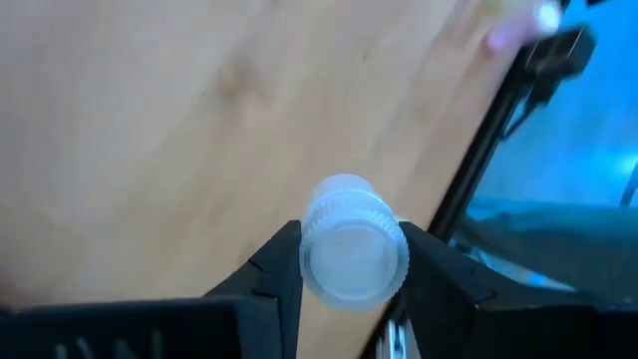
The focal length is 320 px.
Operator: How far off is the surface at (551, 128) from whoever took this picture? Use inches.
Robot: Approximately 45.9 inches.
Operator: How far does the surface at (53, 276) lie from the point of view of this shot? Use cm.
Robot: About 21.4 centimetres from the camera.
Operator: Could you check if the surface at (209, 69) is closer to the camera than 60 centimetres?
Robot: yes
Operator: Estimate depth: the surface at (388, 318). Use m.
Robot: Roughly 0.305 metres from the viewpoint.
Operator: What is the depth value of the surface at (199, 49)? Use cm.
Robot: I'd estimate 24.3 centimetres.
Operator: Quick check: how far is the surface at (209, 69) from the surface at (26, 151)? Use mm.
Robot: approx 131 millimetres
